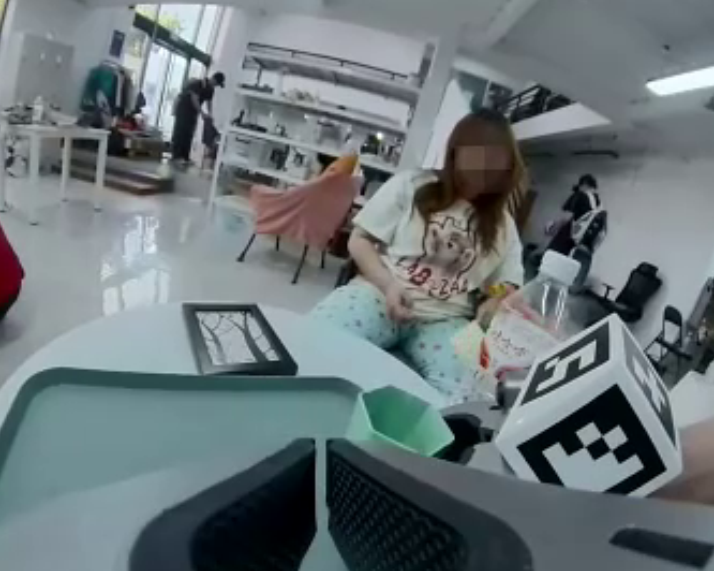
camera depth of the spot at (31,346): 3.0 feet
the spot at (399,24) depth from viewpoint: 10.0 feet
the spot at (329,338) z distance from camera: 1.5 feet
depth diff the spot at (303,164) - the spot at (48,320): 7.9 feet
